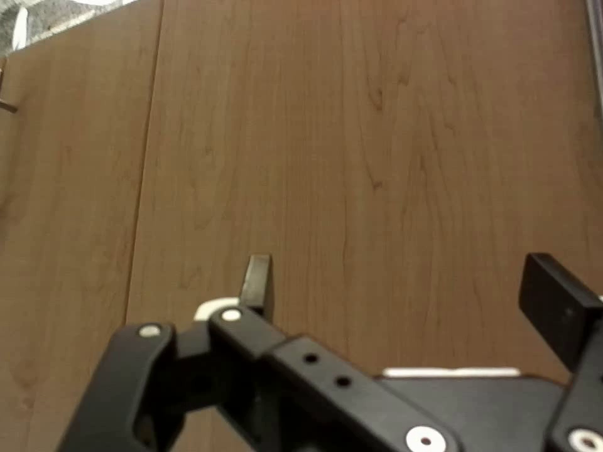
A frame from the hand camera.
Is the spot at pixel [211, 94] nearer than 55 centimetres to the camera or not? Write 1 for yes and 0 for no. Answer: 1
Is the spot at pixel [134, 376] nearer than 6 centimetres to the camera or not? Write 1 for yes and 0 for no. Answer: 0
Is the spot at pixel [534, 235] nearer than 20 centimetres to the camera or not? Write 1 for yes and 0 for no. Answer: 0
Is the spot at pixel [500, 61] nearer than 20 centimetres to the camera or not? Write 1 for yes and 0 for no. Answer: 0
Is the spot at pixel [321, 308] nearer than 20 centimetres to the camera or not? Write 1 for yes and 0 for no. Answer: 0
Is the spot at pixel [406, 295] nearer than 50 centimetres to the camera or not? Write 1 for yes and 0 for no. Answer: 1
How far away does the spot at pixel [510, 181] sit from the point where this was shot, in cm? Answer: 27.2
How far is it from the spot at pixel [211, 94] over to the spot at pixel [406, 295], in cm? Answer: 24.8
